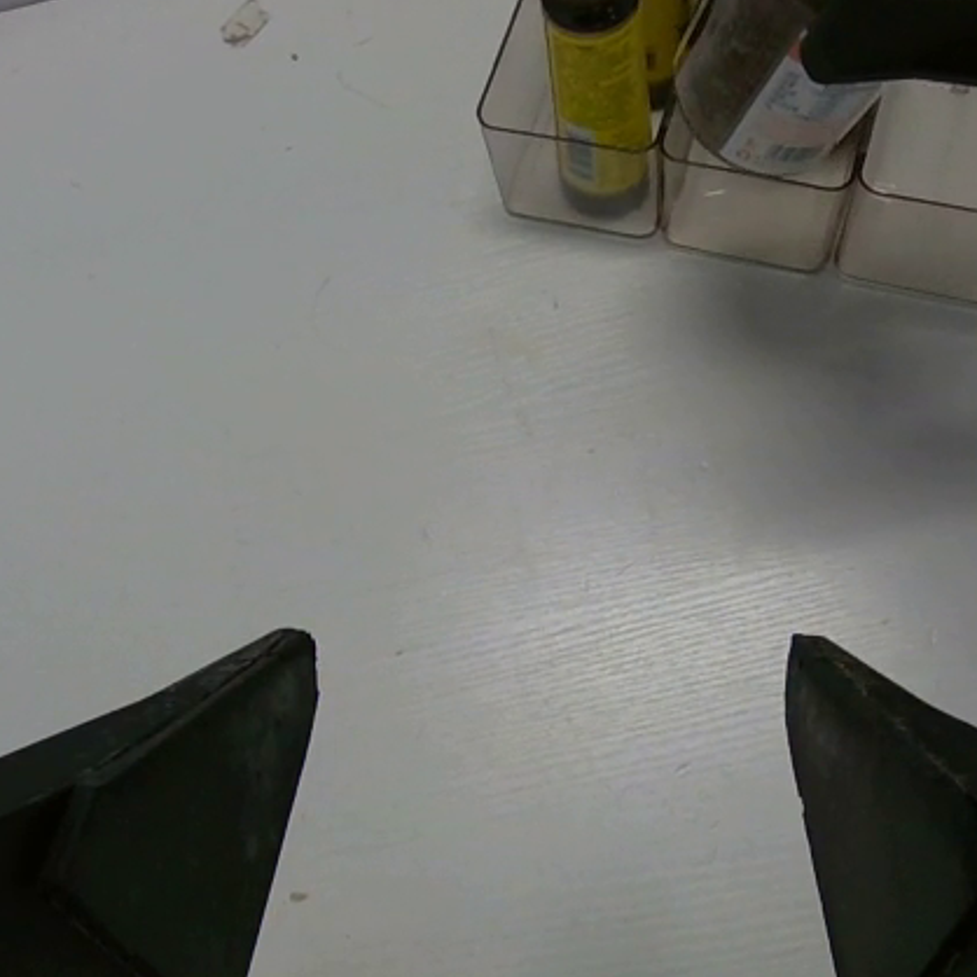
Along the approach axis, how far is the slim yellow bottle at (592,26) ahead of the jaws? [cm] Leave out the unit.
27.2

